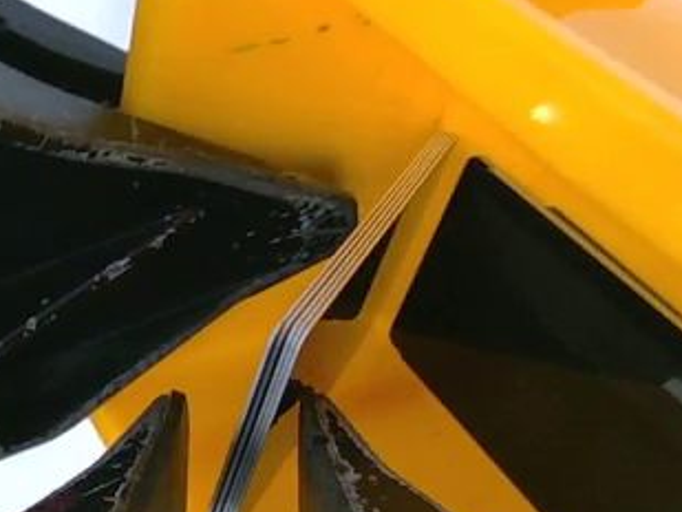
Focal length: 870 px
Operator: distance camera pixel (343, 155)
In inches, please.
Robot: Depth: 6.6 in.
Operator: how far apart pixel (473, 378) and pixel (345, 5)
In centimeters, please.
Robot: roughly 8.4 cm
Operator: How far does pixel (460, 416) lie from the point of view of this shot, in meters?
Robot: It's roughly 0.192 m from the lens.
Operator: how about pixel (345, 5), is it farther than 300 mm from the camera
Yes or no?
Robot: no
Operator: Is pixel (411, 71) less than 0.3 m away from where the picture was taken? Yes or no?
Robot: yes
